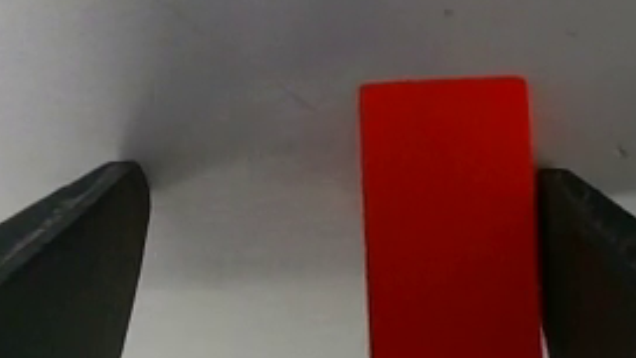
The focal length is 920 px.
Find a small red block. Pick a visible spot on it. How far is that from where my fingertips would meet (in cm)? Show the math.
Where the fingertips would meet: pixel (336, 184), depth ≈ 14.9 cm
Small red block: pixel (450, 157), depth ≈ 13.4 cm
Forward = object depth − fingertip depth = 13.4 − 14.9 = -1.5 cm
Right of the fingertips ≈ 1.7 cm
Down from the fingertips ≈ -0.6 cm
Straight-line distance = √(forward² + right² + down²) = √((-1.5)² + 1.7² + (-0.6)²) = 2.3 cm
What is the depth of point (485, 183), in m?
0.134
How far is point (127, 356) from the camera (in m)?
0.181
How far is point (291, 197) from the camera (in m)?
0.152
